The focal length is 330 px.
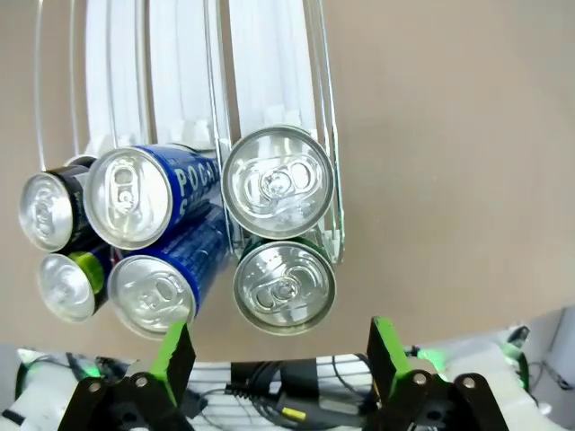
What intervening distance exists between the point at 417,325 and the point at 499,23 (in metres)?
0.338

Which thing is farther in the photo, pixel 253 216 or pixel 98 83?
pixel 98 83

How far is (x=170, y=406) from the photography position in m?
0.081

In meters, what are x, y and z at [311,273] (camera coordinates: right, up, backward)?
(0.011, -0.024, -0.157)

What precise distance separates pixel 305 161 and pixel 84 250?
0.157 metres

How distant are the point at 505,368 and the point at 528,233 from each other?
28.0cm

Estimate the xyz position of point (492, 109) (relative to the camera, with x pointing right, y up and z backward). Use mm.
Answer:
(203, 114, -267)

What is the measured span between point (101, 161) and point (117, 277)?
6.2 cm

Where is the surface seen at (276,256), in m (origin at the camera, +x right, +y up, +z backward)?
(-0.006, -0.015, -0.154)

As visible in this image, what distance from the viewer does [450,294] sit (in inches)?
12.40

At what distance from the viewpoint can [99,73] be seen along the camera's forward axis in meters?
0.254

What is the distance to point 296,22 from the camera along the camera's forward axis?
24.6cm

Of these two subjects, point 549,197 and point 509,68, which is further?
point 549,197

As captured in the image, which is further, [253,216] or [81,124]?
[81,124]

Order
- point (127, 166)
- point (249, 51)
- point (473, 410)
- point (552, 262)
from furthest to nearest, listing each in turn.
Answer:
point (552, 262), point (249, 51), point (127, 166), point (473, 410)

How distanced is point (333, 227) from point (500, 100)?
217 mm

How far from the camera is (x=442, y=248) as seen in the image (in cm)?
30.2

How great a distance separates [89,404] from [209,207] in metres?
0.198

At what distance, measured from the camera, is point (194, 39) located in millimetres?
249

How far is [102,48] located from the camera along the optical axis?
247 millimetres

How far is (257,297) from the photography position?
159mm

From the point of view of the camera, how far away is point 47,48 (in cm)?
24.8

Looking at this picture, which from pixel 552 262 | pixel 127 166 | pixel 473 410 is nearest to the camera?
pixel 473 410
